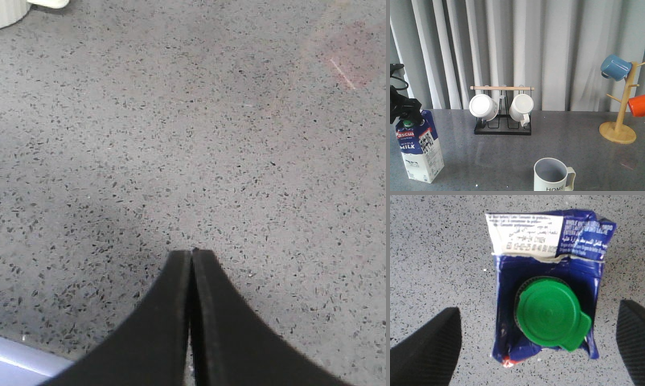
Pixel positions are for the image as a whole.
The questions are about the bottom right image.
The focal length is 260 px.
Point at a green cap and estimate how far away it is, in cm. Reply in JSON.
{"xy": [550, 318], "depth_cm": 13.0}
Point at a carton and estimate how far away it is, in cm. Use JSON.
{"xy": [552, 257], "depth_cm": 13.8}
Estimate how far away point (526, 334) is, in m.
0.13
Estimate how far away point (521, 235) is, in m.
0.13
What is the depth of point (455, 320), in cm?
10.2
